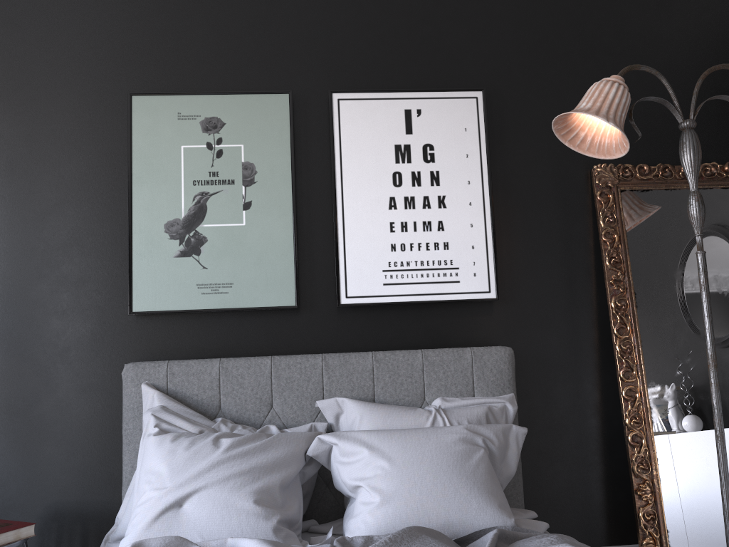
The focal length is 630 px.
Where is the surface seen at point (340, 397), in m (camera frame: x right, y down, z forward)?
(-0.11, 0.50, 2.84)

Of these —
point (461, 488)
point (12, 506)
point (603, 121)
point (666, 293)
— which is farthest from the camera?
point (666, 293)

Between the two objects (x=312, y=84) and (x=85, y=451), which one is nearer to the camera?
(x=85, y=451)

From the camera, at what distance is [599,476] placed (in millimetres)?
3053

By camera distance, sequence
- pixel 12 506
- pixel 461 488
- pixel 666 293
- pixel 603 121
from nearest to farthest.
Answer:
pixel 461 488
pixel 603 121
pixel 12 506
pixel 666 293

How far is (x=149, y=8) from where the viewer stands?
3166mm

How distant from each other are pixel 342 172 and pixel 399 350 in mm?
910

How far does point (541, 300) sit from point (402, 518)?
1.42 metres

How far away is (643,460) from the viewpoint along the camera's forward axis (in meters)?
2.90

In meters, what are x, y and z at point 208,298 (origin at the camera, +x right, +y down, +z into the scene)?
(-0.73, 0.06, 2.97)

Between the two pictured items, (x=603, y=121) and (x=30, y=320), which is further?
(x=30, y=320)

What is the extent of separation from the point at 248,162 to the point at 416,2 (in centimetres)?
122

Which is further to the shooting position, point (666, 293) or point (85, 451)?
point (666, 293)

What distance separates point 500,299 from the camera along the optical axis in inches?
123

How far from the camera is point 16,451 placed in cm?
288

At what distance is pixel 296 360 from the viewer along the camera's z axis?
2.87 metres

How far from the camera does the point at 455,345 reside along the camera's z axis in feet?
10.1

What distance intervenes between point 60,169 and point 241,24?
115 cm

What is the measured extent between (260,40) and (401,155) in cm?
93

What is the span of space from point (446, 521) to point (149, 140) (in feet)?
7.15

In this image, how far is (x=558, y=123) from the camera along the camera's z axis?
2.59 meters

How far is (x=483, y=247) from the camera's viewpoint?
3.09 metres

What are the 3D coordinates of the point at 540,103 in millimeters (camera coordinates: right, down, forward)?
(908, -940, 3253)
